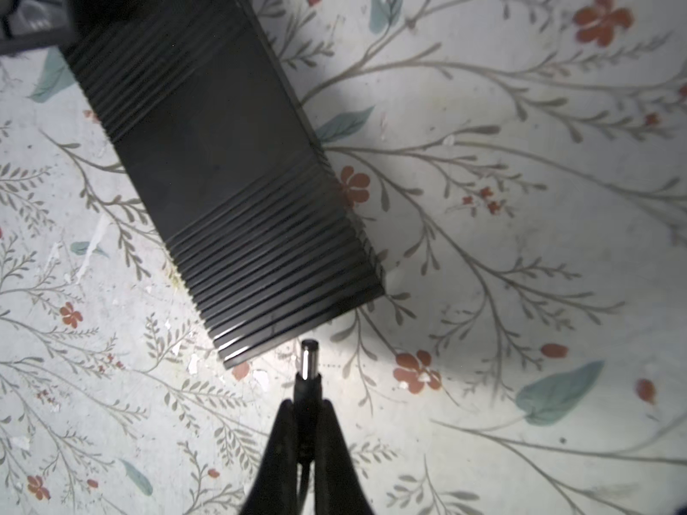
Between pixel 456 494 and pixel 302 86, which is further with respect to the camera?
pixel 456 494

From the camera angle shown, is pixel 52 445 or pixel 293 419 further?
pixel 52 445

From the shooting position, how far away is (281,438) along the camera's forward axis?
0.071 metres

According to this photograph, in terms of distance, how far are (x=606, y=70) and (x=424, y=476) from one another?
15.6cm

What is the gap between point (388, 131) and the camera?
0.111m

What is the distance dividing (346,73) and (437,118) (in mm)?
37

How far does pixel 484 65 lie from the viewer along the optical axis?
10.4 centimetres

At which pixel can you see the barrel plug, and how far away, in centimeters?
(308, 361), 8.5 centimeters

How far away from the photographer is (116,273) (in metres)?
0.134

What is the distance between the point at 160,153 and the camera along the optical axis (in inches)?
3.70

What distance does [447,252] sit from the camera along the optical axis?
4.58 inches

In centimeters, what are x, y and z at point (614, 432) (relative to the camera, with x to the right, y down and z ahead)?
(9.8, 6.0, 12.1)

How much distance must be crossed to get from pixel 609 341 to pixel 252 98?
146 millimetres

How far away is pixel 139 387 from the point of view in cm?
14.4

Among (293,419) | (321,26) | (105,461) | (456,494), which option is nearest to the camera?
(293,419)

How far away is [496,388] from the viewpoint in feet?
0.404

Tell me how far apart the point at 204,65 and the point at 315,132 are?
4.4cm

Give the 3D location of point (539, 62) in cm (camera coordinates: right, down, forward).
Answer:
(6.3, -6.0, 10.3)
